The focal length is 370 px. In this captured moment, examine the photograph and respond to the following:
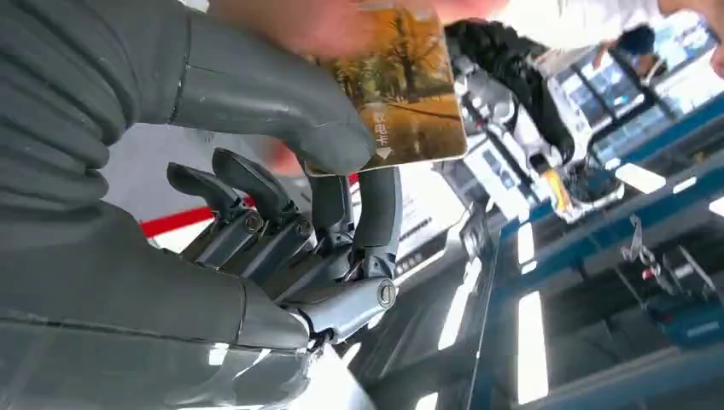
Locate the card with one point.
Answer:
(401,85)

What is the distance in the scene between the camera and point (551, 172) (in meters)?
1.57

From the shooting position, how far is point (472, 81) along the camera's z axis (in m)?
1.56

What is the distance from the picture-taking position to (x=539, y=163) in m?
1.51
